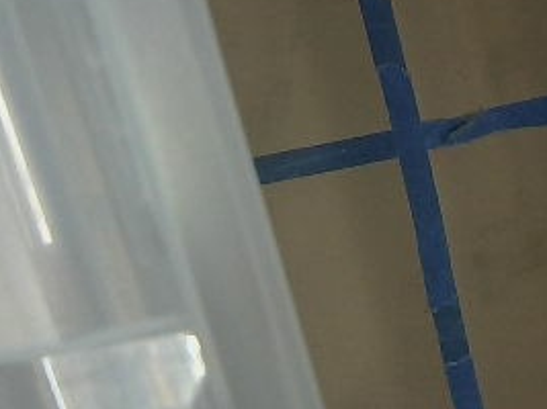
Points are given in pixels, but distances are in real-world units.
Between the spot at pixel (337, 275) and the spot at pixel (392, 68), the distance is 8 cm.
Seen from the camera, the spot at pixel (392, 68) lies at a depth of 30 cm.
The spot at pixel (437, 293) has a depth from the camera of 33 cm.
The camera is separated from the spot at pixel (337, 275) by 33 cm.
The distance from the camera to the spot at pixel (474, 54) comes out to 30 cm.
The depth of the spot at pixel (466, 15) is 29 cm.
The spot at pixel (228, 78) is at a depth of 31 cm.
